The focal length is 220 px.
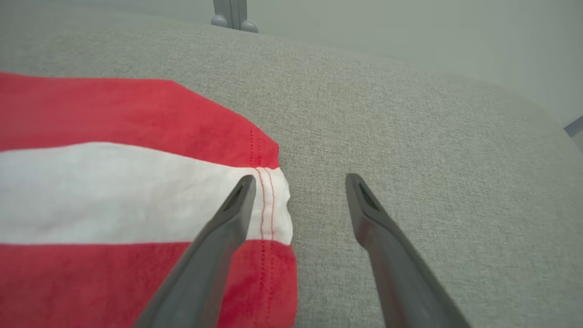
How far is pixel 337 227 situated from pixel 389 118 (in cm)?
11.6

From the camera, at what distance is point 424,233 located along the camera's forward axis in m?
0.144

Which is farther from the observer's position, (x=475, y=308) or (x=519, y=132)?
(x=519, y=132)

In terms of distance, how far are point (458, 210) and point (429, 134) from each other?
0.234 ft

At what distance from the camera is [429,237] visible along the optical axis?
143mm

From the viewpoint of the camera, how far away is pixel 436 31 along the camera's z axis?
0.476 m

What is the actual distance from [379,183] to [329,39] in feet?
1.546

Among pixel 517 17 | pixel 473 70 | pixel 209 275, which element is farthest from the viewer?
pixel 473 70

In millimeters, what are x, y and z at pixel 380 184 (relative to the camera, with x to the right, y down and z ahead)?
(63, 15, 158)

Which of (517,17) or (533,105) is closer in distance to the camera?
(533,105)

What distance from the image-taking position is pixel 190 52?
20.9cm

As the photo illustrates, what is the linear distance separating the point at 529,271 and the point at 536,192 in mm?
80

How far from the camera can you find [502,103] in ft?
0.853

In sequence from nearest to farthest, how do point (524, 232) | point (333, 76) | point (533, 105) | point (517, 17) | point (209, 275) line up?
point (209, 275), point (524, 232), point (333, 76), point (533, 105), point (517, 17)

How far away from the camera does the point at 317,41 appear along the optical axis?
52.7cm

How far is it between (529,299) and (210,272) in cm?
19.4

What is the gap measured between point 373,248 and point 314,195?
0.070 meters

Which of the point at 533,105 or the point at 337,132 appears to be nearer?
the point at 337,132

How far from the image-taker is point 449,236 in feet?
0.480

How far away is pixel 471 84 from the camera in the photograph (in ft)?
0.898

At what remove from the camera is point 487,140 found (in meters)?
0.208

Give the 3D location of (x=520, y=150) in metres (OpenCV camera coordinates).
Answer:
(0.224, -0.012, 0.211)

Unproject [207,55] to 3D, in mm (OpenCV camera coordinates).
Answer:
(-79, -101, 210)
